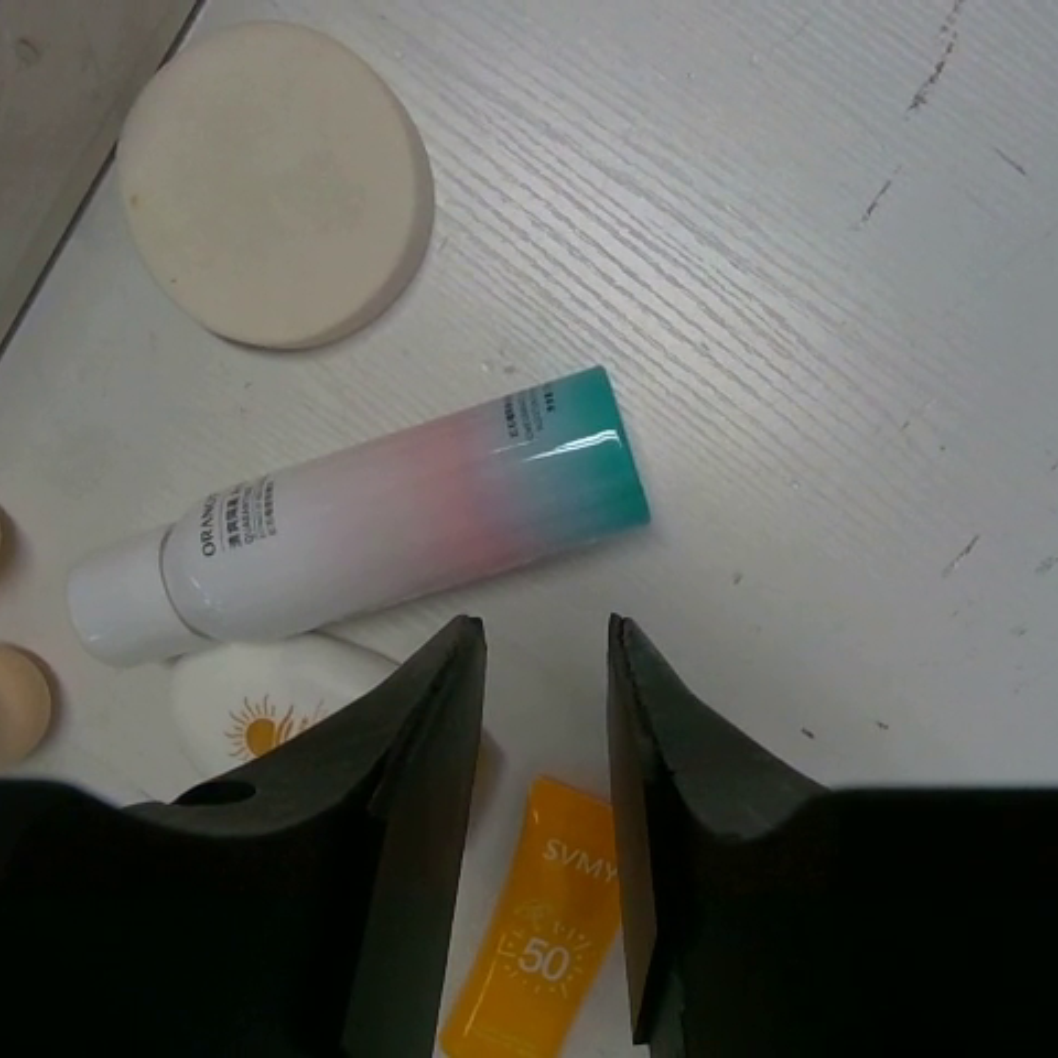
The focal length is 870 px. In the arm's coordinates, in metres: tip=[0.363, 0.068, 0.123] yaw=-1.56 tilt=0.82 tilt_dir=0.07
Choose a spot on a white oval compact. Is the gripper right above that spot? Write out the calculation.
White oval compact: at (274, 159)
Going straight down, the gripper lands at: (580, 571)
Offset right in the picture ≈ -0.087 m
Offset up in the picture ≈ 0.116 m
Picture right, in the arm's axes = (cos(yaw), sin(yaw)) = (cos(-1.56), sin(-1.56)) = (0.011, -1.000)
Picture up, in the arm's axes = (-sin(yaw), cos(yaw)) = (1.000, 0.011)
Move = offset right × picture right + offset up × picture up = -0.087 × (0.011, -1.000) + 0.116 × (1.000, 0.011) = (0.115, 0.088) m
Target = tip + move = (0.363, 0.068) + (0.115, 0.088) = (0.478, 0.156) m
Distance to move = √(0.115² + 0.088²) = 0.145 m
Lined up (within 0.02 m)? 0.145 ≥ 0.02, so no
